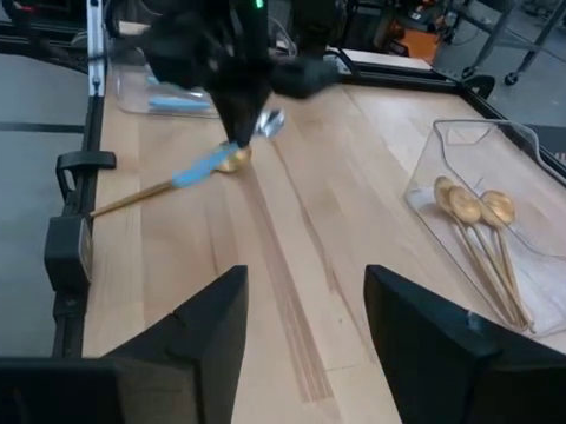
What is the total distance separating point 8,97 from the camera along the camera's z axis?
6.034 feet

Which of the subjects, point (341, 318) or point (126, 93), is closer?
point (341, 318)

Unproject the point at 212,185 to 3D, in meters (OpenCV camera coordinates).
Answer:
(-0.083, -0.031, 0.446)

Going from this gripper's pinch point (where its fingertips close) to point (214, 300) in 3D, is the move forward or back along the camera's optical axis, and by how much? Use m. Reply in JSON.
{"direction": "back", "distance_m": 0.031}

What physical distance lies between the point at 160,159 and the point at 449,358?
44.1 cm

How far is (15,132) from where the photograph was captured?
1.665 meters

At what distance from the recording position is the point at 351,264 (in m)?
0.408

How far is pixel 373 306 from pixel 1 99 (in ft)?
7.526

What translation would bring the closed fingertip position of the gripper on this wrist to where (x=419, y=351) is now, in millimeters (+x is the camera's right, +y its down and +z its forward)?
(20, 9, -34)

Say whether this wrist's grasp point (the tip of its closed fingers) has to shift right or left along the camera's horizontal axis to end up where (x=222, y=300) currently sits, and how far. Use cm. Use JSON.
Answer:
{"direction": "left", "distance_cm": 1.9}

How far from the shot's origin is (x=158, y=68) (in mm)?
283

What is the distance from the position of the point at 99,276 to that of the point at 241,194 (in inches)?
7.12

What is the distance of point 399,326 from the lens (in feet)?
0.276

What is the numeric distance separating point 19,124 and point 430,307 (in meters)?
2.086

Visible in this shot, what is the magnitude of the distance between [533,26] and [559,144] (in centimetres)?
171.9

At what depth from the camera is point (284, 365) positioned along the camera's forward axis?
1.018 feet

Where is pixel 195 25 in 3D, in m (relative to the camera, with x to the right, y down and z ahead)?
(-0.068, -0.144, 0.290)

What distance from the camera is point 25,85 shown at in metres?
1.932

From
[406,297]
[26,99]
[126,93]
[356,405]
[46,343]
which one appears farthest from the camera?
[26,99]

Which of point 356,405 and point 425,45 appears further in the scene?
point 425,45

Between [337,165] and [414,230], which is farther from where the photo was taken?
[337,165]

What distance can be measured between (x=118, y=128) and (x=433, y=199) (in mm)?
427

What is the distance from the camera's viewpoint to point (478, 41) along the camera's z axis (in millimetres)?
3757

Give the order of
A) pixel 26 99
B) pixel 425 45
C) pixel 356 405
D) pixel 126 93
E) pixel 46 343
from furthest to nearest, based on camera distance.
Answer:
pixel 425 45, pixel 26 99, pixel 46 343, pixel 126 93, pixel 356 405

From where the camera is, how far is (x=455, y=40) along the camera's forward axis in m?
3.940

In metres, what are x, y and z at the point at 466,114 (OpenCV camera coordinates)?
(0.365, -0.194, 0.771)

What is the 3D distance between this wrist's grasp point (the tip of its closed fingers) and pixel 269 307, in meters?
0.247
